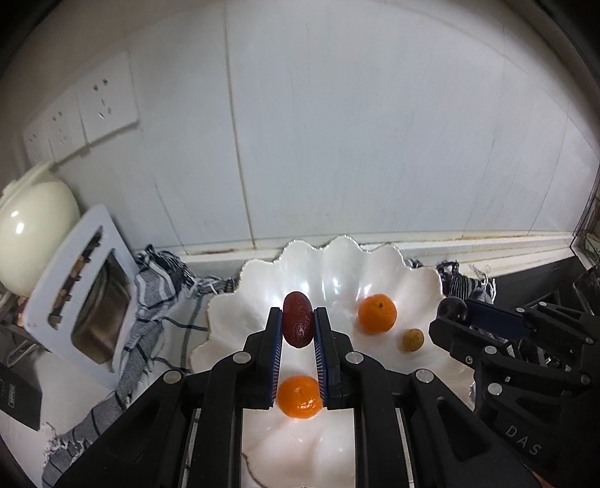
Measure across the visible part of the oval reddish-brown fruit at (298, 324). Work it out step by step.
Actual size ~ 3.1 cm
Edges: (298, 291), (298, 348)
Size in the image = 348 - 291 = 57 px
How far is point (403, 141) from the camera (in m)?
0.218
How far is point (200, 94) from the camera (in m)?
0.170
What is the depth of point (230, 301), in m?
0.232
